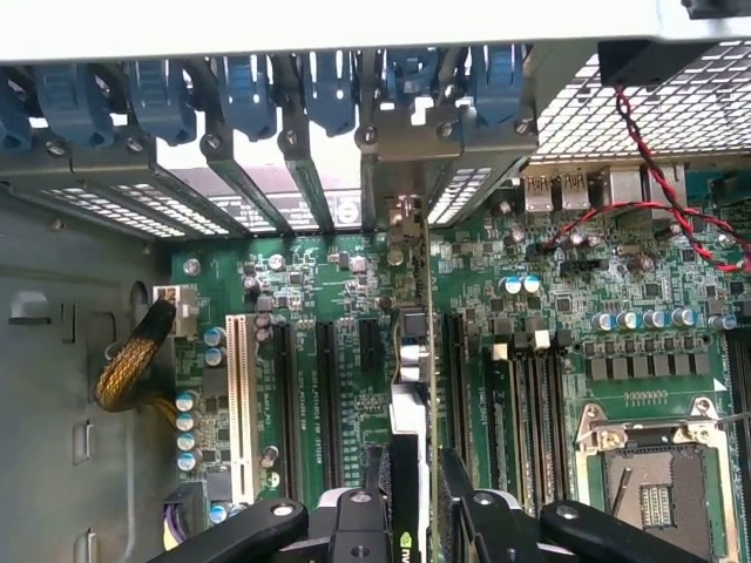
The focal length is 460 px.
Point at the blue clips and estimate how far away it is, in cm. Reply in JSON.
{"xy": [248, 93], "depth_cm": 10.8}
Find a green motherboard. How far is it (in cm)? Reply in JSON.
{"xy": [562, 292], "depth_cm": 23.1}
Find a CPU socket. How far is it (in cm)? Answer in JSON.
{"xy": [653, 481], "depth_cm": 22.4}
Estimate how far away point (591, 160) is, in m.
0.201
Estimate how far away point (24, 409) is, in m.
0.136
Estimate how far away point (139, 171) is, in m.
0.122
